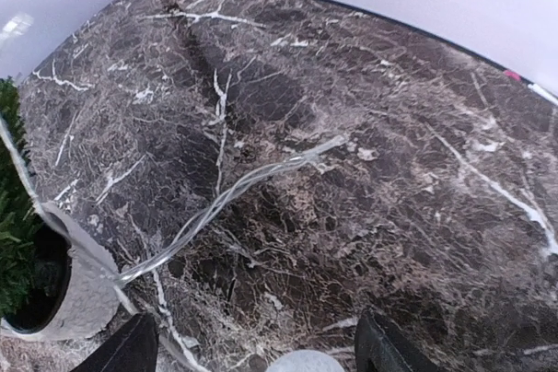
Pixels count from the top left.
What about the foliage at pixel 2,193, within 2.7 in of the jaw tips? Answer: no
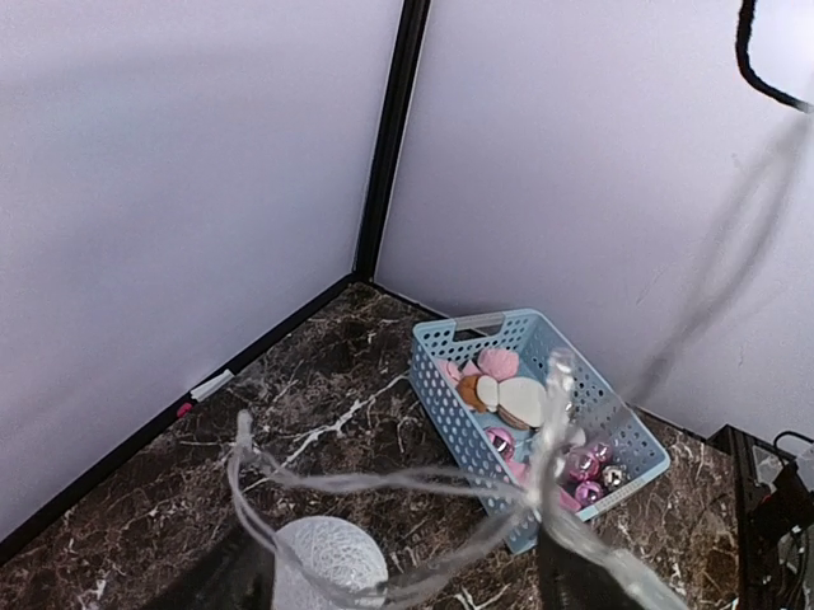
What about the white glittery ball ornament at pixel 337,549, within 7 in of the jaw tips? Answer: no
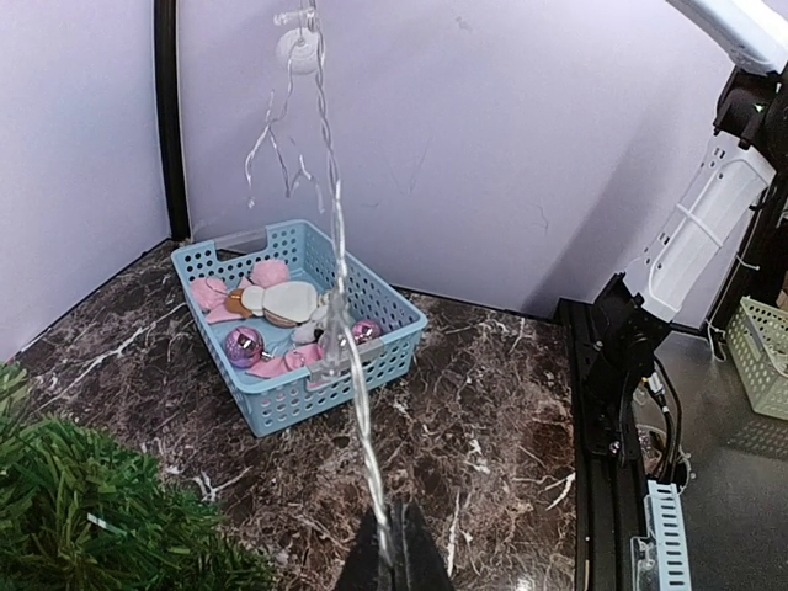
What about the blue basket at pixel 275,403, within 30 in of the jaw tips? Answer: yes
